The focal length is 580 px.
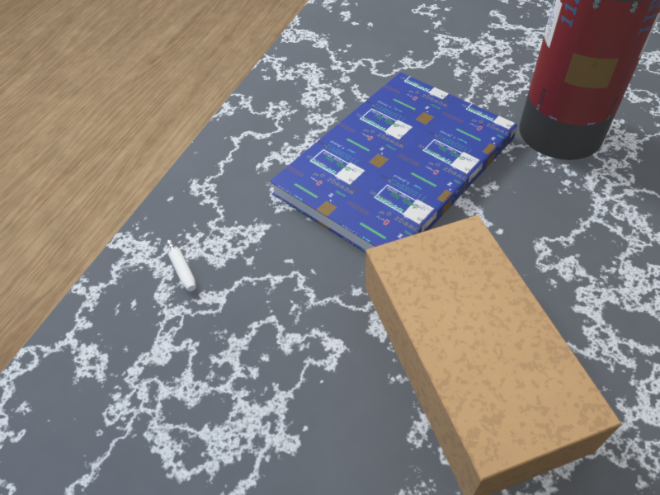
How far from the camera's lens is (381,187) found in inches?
19.07

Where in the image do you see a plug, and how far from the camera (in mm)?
(181,267), 451 mm

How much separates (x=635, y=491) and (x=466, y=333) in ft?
0.445

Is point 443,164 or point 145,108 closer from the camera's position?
point 443,164

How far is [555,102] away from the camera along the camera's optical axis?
481 millimetres

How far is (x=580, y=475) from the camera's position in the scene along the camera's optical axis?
0.354 meters

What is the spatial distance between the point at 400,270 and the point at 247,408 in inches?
5.48

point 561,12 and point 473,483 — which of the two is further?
point 561,12

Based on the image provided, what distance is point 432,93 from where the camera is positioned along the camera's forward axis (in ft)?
1.827

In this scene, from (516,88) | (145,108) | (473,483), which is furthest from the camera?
(145,108)

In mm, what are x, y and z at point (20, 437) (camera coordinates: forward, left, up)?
(384, 205, -126)

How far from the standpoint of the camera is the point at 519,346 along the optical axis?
0.354 m

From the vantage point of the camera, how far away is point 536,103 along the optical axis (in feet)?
1.639

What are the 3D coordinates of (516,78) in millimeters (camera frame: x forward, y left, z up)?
(592, -191, 173)

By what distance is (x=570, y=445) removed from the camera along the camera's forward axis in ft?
1.041

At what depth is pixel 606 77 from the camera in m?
0.449

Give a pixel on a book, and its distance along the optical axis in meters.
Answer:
[393, 163], 0.501 meters

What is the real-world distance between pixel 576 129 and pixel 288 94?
0.277 meters

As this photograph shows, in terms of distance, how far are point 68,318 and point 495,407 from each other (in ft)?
1.031

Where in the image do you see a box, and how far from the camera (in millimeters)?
[484, 358], 350 millimeters
